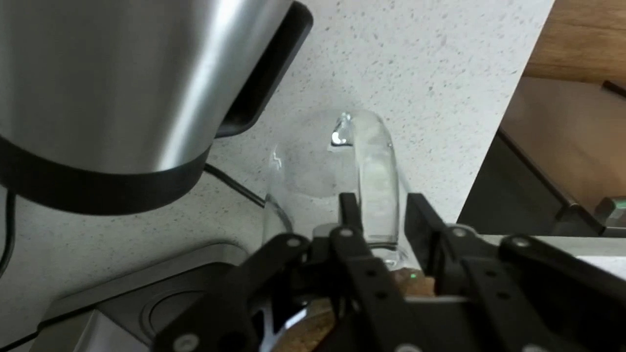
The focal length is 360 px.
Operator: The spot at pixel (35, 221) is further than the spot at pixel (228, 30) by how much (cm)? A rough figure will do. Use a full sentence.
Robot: The difference in camera distance, the spot at pixel (35, 221) minus the spot at pixel (228, 30), is 19 centimeters.
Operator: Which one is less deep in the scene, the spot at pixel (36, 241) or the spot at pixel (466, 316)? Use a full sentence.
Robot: Comparing how far the spot at pixel (36, 241) and the spot at pixel (466, 316) are from the camera, the nearer is the spot at pixel (466, 316).
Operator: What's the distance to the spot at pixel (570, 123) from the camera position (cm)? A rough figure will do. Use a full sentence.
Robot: The distance between the lens and the spot at pixel (570, 123) is 83 centimeters.
